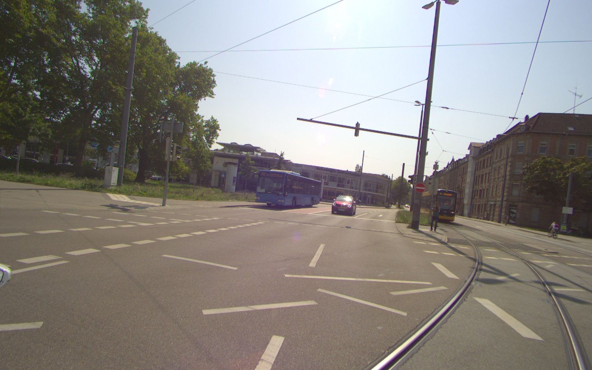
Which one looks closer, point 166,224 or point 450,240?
point 166,224

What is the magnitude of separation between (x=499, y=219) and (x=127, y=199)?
57.8m

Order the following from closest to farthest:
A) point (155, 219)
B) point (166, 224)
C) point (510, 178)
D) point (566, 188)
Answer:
point (166, 224) → point (155, 219) → point (566, 188) → point (510, 178)

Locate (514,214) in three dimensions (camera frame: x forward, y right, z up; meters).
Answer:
(58.64, 41.82, -3.88)

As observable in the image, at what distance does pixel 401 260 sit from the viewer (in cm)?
788

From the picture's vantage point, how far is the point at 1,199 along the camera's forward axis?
1046 centimetres

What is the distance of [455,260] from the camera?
30.0 ft

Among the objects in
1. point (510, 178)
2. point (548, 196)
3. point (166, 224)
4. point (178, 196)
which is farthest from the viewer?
point (510, 178)

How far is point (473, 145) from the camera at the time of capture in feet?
252

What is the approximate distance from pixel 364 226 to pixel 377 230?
1522 mm

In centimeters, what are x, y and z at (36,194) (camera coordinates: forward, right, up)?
(1293, -1109, -5)

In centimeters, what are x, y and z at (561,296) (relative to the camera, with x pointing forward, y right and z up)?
(633, 551, -206)

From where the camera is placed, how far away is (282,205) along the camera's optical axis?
92.3 feet

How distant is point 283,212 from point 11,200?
13.5 meters

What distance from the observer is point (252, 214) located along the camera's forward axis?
1729 cm

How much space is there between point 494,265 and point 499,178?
2334 inches

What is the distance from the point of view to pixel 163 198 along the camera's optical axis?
1877cm

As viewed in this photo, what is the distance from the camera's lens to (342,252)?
796cm

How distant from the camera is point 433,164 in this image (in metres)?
24.0

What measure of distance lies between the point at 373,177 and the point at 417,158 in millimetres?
38480

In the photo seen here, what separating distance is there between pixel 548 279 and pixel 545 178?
44.9 metres

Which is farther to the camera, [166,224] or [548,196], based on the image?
[548,196]

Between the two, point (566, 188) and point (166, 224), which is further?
point (566, 188)
